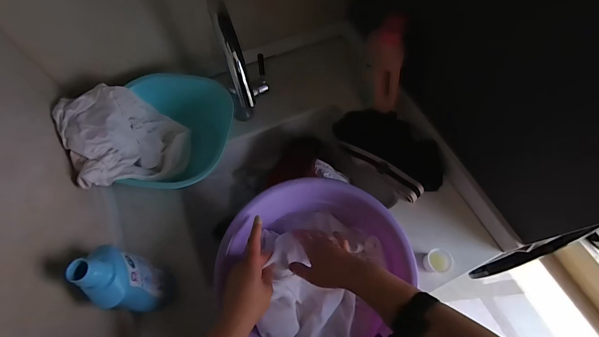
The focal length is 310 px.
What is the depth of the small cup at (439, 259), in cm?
60.1
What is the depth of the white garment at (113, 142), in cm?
65.2
